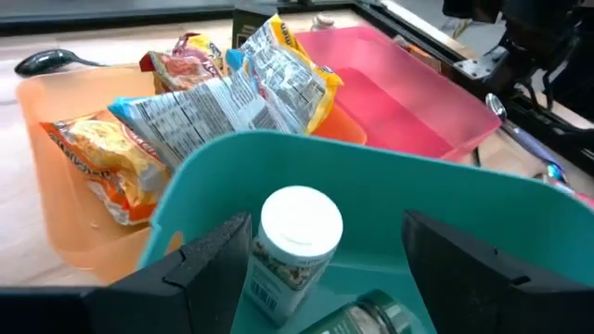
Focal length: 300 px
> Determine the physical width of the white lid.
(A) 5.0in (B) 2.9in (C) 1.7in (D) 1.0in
(C) 1.7in
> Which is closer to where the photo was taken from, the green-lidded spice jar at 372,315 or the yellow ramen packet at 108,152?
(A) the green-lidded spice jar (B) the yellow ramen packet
(A) the green-lidded spice jar
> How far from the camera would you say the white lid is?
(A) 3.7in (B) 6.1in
(B) 6.1in
